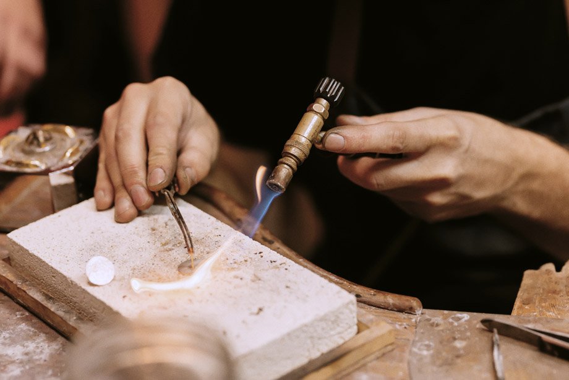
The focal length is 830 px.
the torch nozzle at column 305, row 133 length: 3.1 in
the metal tweezers at column 179, row 218 ↔ the torch nozzle at column 305, row 133 distance: 3.9 in
